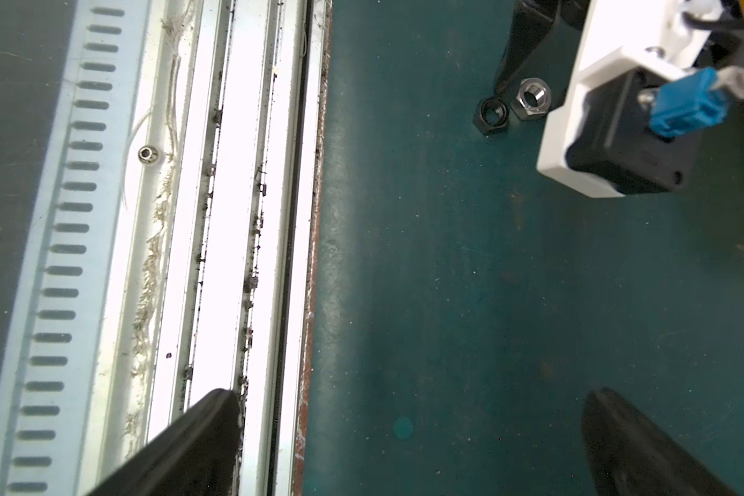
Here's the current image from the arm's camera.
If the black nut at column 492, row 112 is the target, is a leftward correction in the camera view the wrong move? yes
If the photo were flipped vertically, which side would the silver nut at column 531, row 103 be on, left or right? right
